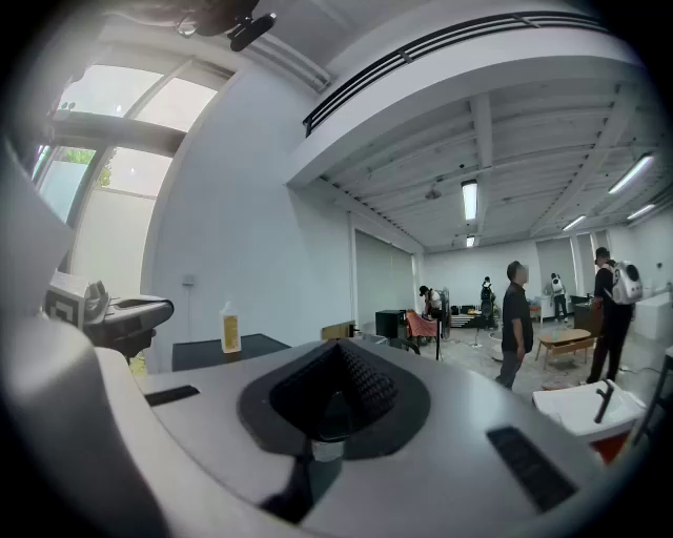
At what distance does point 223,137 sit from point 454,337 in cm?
593.6

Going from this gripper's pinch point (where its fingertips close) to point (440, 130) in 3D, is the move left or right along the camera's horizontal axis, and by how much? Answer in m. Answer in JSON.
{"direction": "right", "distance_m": 1.013}

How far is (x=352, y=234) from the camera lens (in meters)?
2.58

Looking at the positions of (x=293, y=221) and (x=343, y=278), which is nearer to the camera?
(x=293, y=221)

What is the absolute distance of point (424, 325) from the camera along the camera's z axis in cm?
347.6

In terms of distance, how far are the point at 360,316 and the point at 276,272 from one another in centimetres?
158.3

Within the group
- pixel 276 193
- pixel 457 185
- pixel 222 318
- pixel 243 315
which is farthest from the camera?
pixel 457 185

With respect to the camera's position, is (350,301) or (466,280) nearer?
(350,301)

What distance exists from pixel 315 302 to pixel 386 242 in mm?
2329

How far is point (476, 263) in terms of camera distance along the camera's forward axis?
392.4 centimetres

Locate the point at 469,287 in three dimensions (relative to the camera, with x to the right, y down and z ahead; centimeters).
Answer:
(390.7, 72.5, 403.5)

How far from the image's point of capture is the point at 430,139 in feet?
4.27

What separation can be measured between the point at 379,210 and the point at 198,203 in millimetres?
2815

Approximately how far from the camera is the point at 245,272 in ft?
4.40

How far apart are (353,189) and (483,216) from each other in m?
2.86

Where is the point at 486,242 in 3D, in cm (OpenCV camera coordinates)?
(439.5, -64.4, 379.5)

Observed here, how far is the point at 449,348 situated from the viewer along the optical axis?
9.712 ft

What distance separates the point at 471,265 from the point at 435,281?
48.07 inches

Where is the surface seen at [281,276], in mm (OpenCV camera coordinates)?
(-622, 140, 1611)

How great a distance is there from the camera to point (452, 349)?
9.389 ft

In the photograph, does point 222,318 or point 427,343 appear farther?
point 427,343

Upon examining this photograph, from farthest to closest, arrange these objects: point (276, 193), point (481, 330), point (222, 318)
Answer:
point (481, 330) > point (276, 193) > point (222, 318)

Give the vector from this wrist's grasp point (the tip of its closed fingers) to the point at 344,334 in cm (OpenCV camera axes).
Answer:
(6.2, 96.3, 205.2)

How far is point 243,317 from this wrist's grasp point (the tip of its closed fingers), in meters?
1.51

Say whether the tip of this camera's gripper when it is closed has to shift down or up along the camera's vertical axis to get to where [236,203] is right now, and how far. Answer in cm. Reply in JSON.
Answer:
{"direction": "up", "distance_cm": 63.4}

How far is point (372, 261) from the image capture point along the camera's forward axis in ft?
10.11

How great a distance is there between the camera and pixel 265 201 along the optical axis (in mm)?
1557
